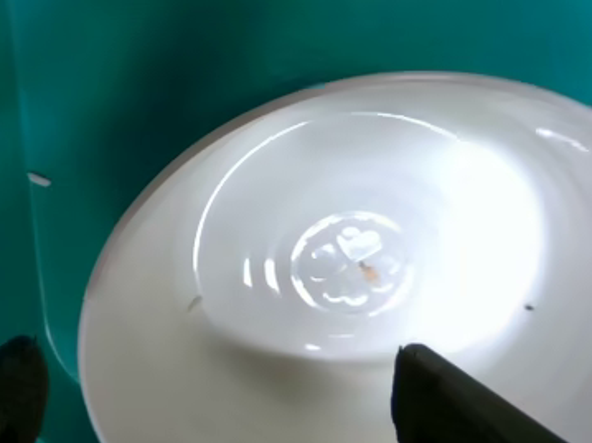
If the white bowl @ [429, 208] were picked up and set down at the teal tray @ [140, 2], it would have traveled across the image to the left.
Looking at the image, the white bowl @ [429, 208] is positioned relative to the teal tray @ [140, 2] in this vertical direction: down.
